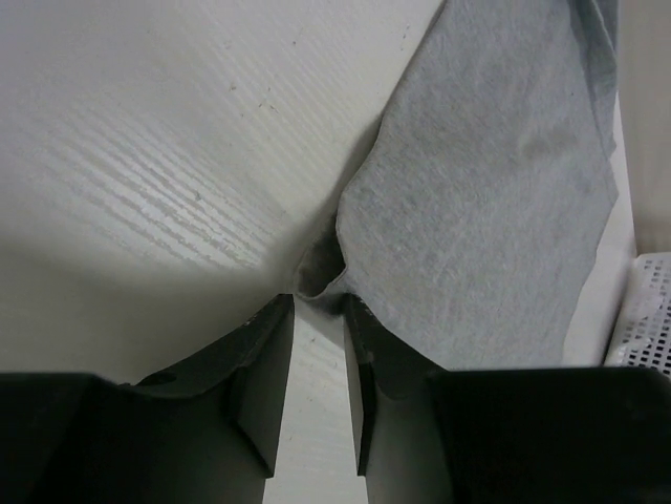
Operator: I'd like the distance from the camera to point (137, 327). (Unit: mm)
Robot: 116mm.
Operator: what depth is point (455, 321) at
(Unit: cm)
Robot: 25cm.
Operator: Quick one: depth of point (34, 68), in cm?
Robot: 9cm.
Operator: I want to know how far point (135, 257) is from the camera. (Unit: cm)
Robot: 11cm.
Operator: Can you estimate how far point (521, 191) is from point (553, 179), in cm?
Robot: 6cm.
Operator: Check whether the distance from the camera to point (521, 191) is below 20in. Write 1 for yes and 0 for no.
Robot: 1
